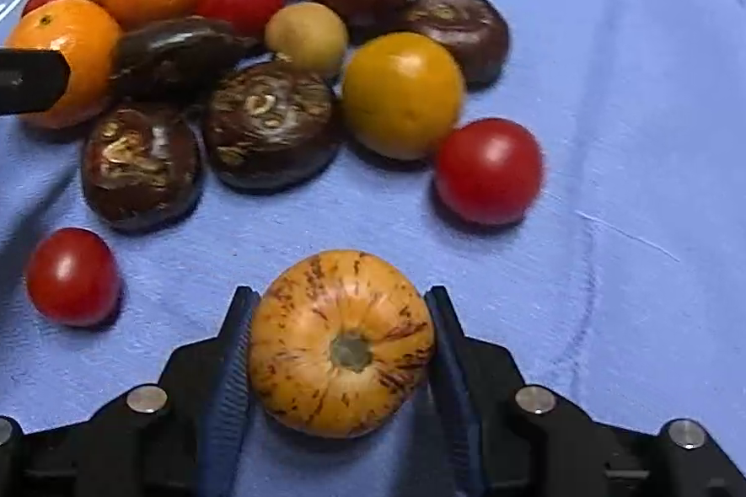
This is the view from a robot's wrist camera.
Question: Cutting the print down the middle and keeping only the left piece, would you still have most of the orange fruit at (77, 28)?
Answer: yes

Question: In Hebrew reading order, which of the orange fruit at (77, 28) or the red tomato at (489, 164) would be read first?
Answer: the red tomato

